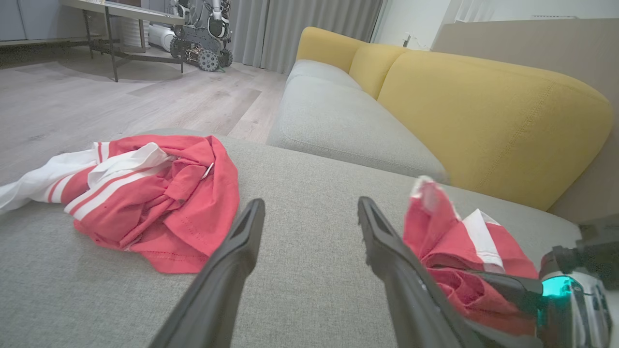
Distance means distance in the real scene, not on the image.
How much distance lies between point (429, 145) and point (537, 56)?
552 mm

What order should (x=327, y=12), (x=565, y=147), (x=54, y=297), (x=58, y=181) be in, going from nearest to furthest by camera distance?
1. (x=54, y=297)
2. (x=58, y=181)
3. (x=565, y=147)
4. (x=327, y=12)

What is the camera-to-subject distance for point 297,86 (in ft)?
3.859

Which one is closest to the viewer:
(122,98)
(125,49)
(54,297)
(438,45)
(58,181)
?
(54,297)

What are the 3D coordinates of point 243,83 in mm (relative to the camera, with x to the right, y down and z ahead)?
(-672, -1020, 2372)

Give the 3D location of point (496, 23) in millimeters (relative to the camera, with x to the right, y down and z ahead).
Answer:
(914, -789, 1104)

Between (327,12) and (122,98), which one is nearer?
(122,98)

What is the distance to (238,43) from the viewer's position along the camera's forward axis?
125.76 inches

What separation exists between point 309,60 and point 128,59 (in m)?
1.701

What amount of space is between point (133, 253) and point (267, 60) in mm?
3631

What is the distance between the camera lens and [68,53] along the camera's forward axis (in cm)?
184.2

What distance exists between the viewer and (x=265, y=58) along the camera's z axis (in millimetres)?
3307

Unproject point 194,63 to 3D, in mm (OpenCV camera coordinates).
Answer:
(-1221, -1296, 2475)

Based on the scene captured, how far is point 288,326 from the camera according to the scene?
0.196 metres

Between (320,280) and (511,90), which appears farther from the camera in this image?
(511,90)

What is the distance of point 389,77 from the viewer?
4.837 feet

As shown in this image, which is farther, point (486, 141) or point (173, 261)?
point (486, 141)

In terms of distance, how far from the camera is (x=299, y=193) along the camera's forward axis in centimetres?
34.5

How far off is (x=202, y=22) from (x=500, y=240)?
3.355 m

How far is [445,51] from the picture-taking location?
1489 mm

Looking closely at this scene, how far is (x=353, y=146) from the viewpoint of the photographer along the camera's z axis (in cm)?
67.1

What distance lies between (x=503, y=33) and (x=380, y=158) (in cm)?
103.2

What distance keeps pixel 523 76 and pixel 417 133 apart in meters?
0.413
